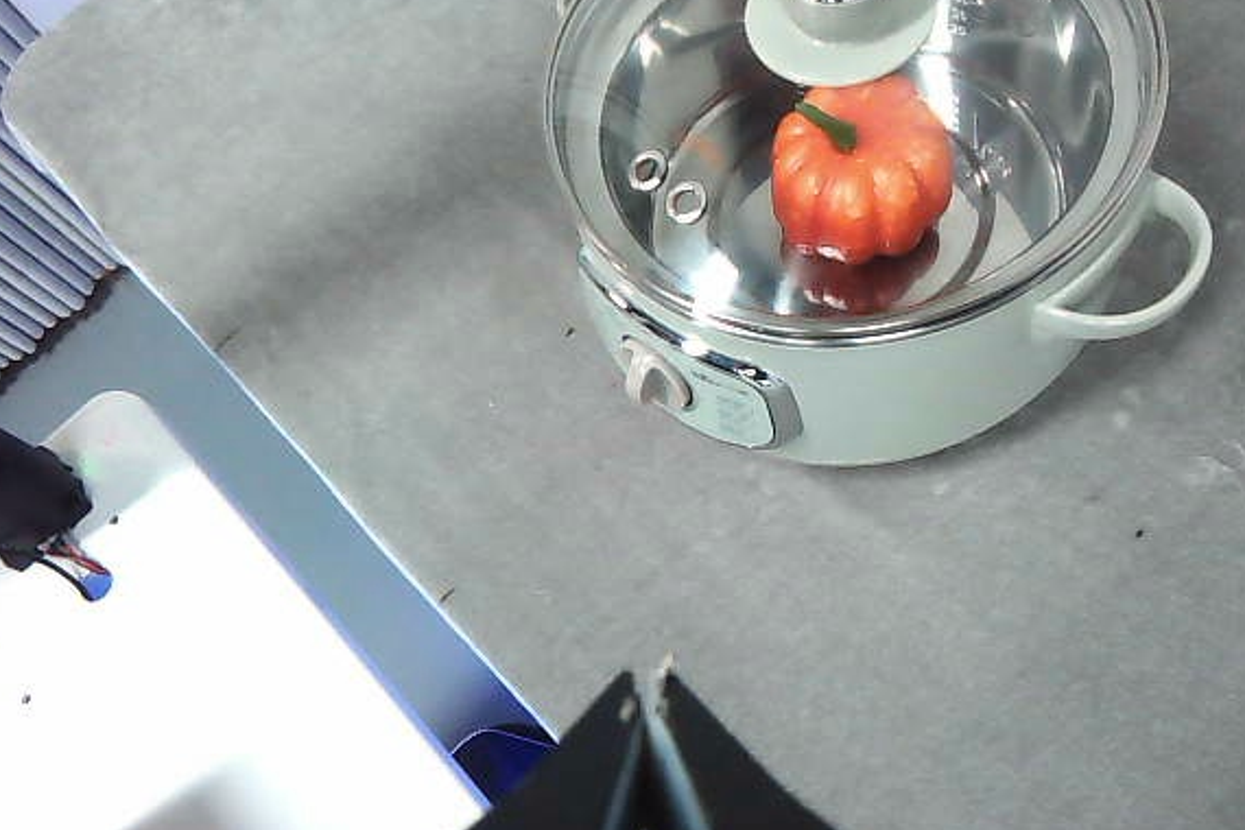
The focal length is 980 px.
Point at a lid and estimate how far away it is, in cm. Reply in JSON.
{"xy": [1045, 77], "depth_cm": 43.6}
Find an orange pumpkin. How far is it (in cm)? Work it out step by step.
Location: (863, 169)
Edge pixels: (774, 186), (951, 156)
Apparent size = sqrt((951 - 774)^2 + (186 - 156)^2) = 180 px
Actual size: about 7.5 cm
Distance from the camera = focal length * actual size / apparent size = 980 * 7.5 / 180 = 40.8 cm
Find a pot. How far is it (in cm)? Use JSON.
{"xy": [791, 357], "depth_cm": 36.9}
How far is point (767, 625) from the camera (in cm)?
46.3
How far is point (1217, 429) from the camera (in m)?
0.453
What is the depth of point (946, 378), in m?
0.384
